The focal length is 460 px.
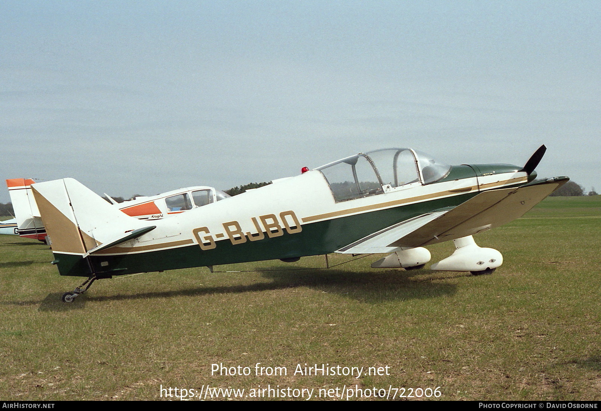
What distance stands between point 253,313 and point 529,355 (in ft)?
10.8

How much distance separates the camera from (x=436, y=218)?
6.26 m

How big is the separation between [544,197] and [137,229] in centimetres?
581

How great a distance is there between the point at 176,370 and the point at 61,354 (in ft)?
4.58

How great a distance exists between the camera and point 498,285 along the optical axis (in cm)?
705

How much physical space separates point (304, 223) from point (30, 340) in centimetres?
383

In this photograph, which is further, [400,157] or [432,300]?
[400,157]

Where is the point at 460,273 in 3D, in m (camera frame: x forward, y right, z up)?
(8.25, 2.83, -1.21)

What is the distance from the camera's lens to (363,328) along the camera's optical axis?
515 cm

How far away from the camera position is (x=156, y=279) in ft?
30.2

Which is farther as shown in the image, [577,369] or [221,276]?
[221,276]

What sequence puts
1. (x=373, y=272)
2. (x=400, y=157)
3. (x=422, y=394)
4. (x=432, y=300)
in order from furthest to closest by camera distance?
(x=373, y=272)
(x=400, y=157)
(x=432, y=300)
(x=422, y=394)

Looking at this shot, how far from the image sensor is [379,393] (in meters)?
3.47

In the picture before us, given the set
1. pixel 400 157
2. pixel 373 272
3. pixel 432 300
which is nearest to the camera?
pixel 432 300

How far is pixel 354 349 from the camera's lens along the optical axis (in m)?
4.47

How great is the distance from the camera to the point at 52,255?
16.3 meters

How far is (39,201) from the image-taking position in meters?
6.60

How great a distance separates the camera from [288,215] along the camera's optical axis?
7.10m

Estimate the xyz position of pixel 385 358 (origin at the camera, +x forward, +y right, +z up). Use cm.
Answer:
(418, 76, -137)

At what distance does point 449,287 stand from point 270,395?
434 cm

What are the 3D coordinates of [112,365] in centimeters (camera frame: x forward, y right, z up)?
(423, -171, -146)

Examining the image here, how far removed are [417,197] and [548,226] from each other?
52.0 ft

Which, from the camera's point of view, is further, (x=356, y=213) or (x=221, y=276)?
(x=221, y=276)
